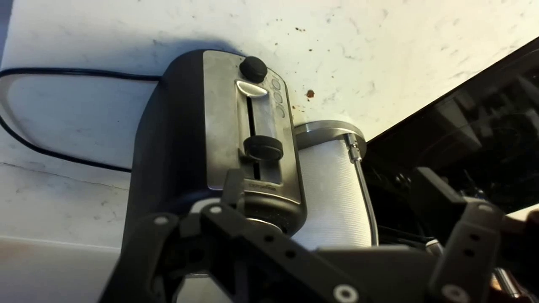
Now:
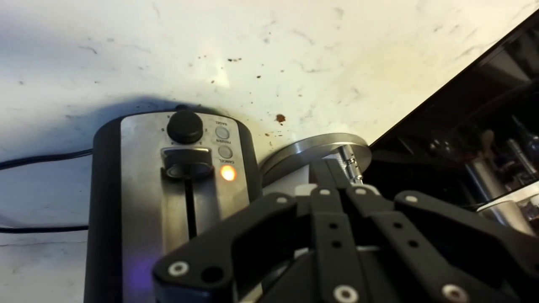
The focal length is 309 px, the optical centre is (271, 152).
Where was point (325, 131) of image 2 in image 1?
[337, 117]
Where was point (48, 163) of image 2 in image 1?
[110, 82]
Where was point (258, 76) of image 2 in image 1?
[310, 50]
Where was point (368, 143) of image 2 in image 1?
[365, 139]
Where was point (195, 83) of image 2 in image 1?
[263, 41]
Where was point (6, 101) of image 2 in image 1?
[118, 12]
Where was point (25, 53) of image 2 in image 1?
out of view
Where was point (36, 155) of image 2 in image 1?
[106, 71]
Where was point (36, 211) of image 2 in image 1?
[66, 132]
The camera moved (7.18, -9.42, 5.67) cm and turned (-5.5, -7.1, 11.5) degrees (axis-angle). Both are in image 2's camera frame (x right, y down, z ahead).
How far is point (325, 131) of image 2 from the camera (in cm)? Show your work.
In image 1: (337, 117)
Lens distortion: small
Corrected for the turn = (337, 117) rotated by (5.5, 7.1, -11.5) degrees = (368, 68)
Parallax in y = 68 - 131 = -63 px
Pixels from centre = 68 - 152 = -84 px
Depth = (focal length × move down - pixels from centre × move ahead) / parallax = (309 × (-9.42) - (-84) × 5.67) / (-63) = (-2910.78 - (-476.28)) / (-63) = -2434.5 / (-63) = 38.6 cm
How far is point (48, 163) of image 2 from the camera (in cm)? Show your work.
In image 1: (110, 82)
Lens distortion: small
Corrected for the turn = (110, 82) rotated by (5.5, 7.1, -11.5) degrees = (140, 84)
Parallax in x = 140 - 48 = 92 px
Pixels from centre = 140 - 271 = -131 px
Depth = (focal length × move right - pixels from centre × move ahead) / parallax = (309 × 7.18 - (-131) × 5.67) / 92 = (2218.62 - (-742.77)) / 92 = 2961.39 / 92 = 32.2 cm
